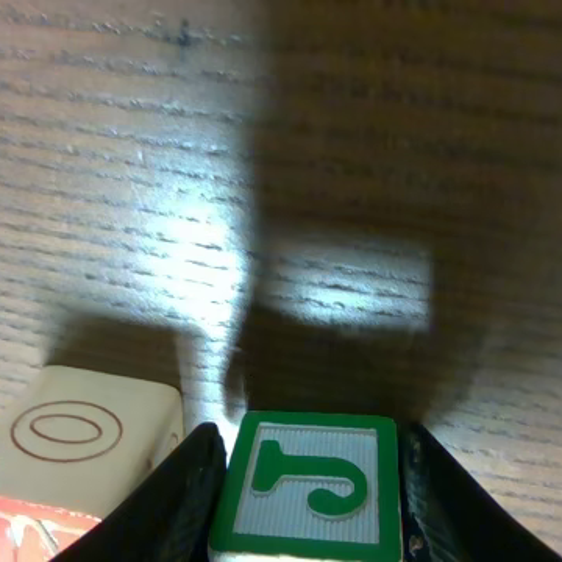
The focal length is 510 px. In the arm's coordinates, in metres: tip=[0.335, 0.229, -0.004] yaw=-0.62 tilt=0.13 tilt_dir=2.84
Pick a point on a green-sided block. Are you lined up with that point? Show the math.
Green-sided block: pixel (309, 494)
Going straight down, the gripper lands at: (304, 434)
Gap right in the picture ≈ 0.003 m
Gap up in the picture ≈ 0.008 m, after correcting for the viewing angle (in raw pixels, the point is below the landing spot)
Picture right, in the arm's axes = (cos(yaw), sin(yaw)) = (cos(-0.62), sin(-0.62)) = (0.814, -0.581)
Picture up, in the arm's axes = (-sin(yaw), cos(yaw)) = (0.581, 0.814)
Move = gap right × picture right + gap up × picture up = 0.003 × (0.814, -0.581) + 0.008 × (0.581, 0.814) = (0.007, 0.005) m
Target = tip + move = (0.335, 0.229) + (0.007, 0.005) = (0.342, 0.234) m
Length of the move = √(0.007² + 0.005²) = 0.009 m
Lined up (within 0.02 m)? 0.009 < 0.02, so yes
